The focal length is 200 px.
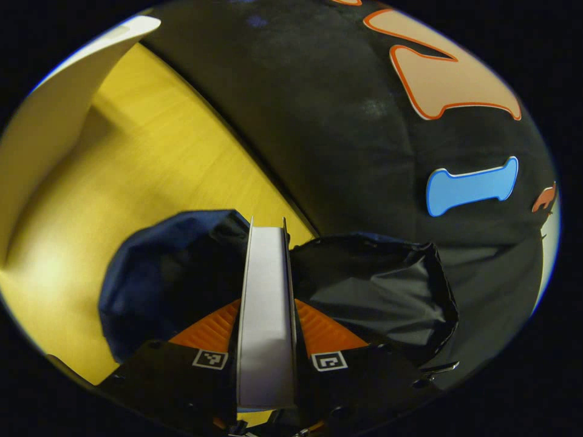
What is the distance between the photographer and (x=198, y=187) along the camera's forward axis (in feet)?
0.88

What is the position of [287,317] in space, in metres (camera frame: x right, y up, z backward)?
(-0.001, -0.069, -0.106)

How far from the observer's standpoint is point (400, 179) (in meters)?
0.31

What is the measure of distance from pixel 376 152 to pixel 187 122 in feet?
1.01

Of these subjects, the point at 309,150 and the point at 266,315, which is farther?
the point at 309,150

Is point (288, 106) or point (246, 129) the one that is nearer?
point (288, 106)

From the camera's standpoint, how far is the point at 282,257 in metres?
0.15

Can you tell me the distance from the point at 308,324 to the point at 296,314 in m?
0.01

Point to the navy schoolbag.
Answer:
(149,267)

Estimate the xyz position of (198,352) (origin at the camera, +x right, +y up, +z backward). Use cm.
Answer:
(-4.0, -6.9, -6.0)

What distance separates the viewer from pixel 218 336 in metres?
0.08

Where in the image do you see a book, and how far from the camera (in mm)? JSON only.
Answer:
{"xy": [265, 261], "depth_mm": 148}

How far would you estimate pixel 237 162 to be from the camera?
0.34 m

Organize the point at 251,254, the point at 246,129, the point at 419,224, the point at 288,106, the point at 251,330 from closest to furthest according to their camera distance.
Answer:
the point at 251,330, the point at 251,254, the point at 288,106, the point at 246,129, the point at 419,224

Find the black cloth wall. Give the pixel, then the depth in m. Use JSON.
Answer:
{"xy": [319, 121], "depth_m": 0.253}

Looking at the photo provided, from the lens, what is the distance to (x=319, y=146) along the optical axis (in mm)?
296

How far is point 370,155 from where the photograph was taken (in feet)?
0.93

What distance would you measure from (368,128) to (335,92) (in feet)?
0.25

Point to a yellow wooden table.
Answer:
(155, 158)

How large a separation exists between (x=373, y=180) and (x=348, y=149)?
0.279 feet

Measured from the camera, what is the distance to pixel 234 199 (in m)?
0.33

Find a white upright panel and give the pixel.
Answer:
(52, 121)
